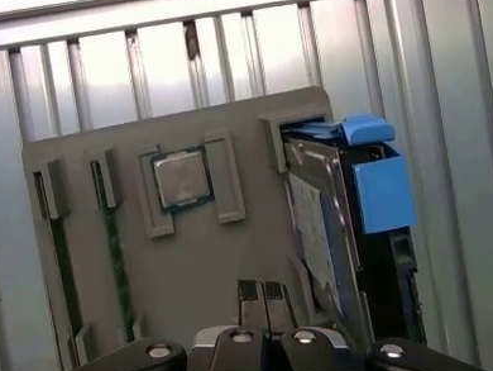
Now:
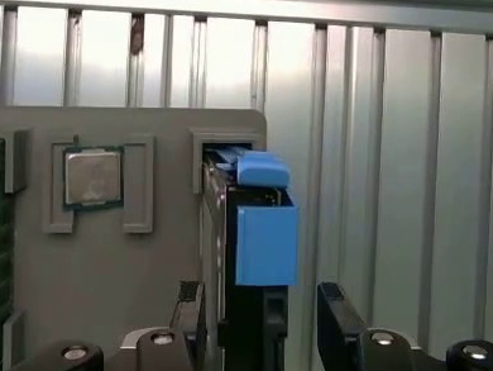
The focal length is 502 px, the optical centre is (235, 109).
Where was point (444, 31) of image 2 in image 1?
out of view
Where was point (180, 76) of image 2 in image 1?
[238, 70]
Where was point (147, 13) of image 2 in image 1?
[196, 18]
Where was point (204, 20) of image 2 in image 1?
[249, 14]
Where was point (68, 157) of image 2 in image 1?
[156, 165]
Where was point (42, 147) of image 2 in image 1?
[130, 161]
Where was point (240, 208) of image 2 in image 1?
[355, 166]
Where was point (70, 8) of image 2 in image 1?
[125, 29]
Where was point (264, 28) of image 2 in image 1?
[307, 9]
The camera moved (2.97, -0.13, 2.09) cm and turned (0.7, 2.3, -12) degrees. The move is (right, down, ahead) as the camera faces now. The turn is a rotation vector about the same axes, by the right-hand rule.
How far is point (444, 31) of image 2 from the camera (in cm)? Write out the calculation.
Same point in image 1: out of view, so can't triangulate
Depth by eye ≈ 34.0 cm
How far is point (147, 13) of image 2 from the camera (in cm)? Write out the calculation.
Same point in image 1: (196, 18)
Lens distortion: small
Without the rotation = (196, 18) rotated by (-0.7, -2.3, 12) degrees = (195, 16)
Disparity in x = 195 − 147 = 48 px
Pixels from centre = 195 − 235 = -40 px
Depth = (focal length × move right − pixels from centre × move ahead) / disparity = (502 × 2.97 − (-40) × 2.09) / 48 = (1490.94 − (-83.6)) / 48 = 1574.54 / 48 = 32.8 cm
